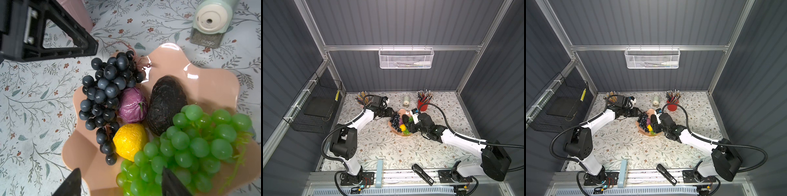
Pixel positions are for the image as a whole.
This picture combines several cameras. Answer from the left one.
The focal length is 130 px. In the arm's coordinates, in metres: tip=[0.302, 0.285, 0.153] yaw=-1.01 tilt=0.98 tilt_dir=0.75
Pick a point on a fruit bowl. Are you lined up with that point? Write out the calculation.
Fruit bowl: pixel (205, 70)
Going straight down, the gripper lands at: (138, 175)
Error right in the picture ≈ 0.108 m
Error up in the picture ≈ 0.126 m
Picture right, in the arm's axes = (cos(yaw), sin(yaw)) = (cos(-1.01), sin(-1.01)) = (0.532, -0.847)
Picture up, in the arm's axes = (-sin(yaw), cos(yaw)) = (0.847, 0.532)
Move = error right × picture right + error up × picture up = 0.108 × (0.532, -0.847) + 0.126 × (0.847, 0.532) = (0.164, -0.024) m
New position = tip + move = (0.302, 0.285) + (0.164, -0.024) = (0.466, 0.261) m
Length of the move = √(0.164² + (-0.024)²) = 0.166 m
Lined up (within 0.02 m)? 0.166 ≥ 0.02, so no
